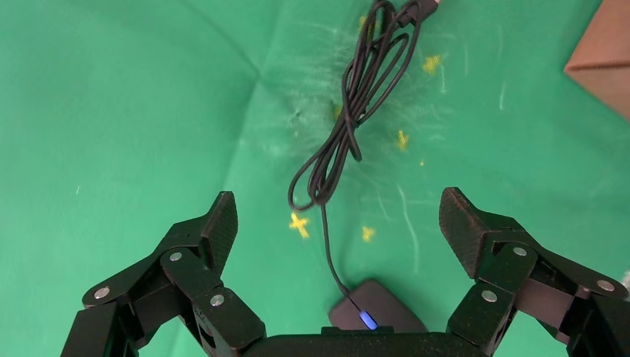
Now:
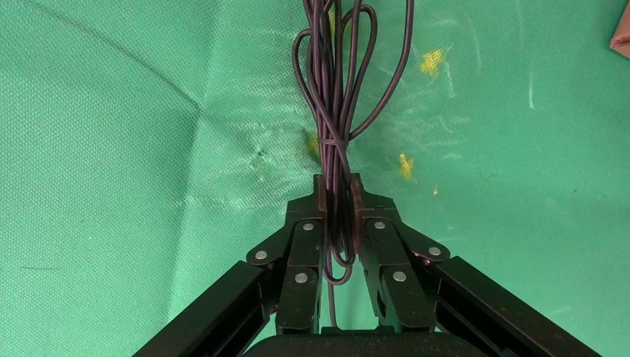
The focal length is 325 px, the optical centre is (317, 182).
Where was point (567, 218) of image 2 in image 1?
[519, 199]
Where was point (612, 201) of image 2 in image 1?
[554, 191]
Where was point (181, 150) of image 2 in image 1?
[241, 104]
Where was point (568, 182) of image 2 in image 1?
[523, 171]
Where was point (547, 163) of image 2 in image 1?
[509, 153]
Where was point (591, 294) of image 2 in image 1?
hidden
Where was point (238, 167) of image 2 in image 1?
[281, 122]
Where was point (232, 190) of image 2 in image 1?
[273, 139]
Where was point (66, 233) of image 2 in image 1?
[148, 155]
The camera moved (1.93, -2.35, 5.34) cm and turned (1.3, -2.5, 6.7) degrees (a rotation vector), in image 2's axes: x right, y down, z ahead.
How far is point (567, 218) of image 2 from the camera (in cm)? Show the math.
Same point in image 1: (519, 199)
Lens distortion: small
Without the rotation = (519, 199) rotated by (-1.3, 2.5, -6.7) degrees = (540, 182)
Parallax in y = 182 - 218 = -36 px
Pixels from centre = 182 - 182 = 0 px
Depth = (focal length * move down - pixels from centre * move ahead) / parallax = (325 * (-2.35) - 0 * 5.34) / (-36) = (-763.75 - 0) / (-36) = -763.75 / (-36) = 21.2 cm
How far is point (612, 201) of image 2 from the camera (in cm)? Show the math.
Same point in image 1: (554, 191)
Lens distortion: small
Without the rotation = (554, 191) rotated by (-1.3, 2.5, -6.7) degrees = (576, 169)
Parallax in x = 576 - 612 = -36 px
Pixels from centre = 576 - 317 = 259 px
Depth = (focal length * move right - pixels from centre * move ahead) / parallax = (325 * 1.93 - 259 * 5.34) / (-36) = (627.25 - 1383.06) / (-36) = -755.81 / (-36) = 21.0 cm
